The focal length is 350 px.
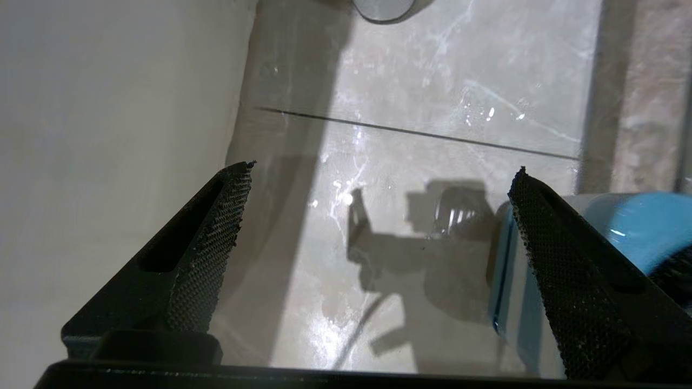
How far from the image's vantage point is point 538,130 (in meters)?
0.298

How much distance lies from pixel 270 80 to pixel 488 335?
299 millimetres

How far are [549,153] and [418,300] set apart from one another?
17.0cm

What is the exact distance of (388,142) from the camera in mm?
311

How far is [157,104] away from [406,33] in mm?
215

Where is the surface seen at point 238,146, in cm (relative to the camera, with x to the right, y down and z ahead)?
(-10.1, -4.6, 32.4)

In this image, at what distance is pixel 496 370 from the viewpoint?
0.980 feet

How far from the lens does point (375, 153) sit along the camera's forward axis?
0.312 metres

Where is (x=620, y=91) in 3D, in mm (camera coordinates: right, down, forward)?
(204, -78, 258)

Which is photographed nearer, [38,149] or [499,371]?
[38,149]

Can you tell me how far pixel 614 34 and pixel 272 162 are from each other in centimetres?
30.1

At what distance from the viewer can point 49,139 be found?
15.6 centimetres

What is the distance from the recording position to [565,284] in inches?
3.40

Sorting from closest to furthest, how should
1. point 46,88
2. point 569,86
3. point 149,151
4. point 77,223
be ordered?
point 46,88
point 77,223
point 149,151
point 569,86

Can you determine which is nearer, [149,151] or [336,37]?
[149,151]

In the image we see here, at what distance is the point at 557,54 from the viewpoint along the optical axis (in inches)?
11.76

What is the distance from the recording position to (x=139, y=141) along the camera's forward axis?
21.4 centimetres
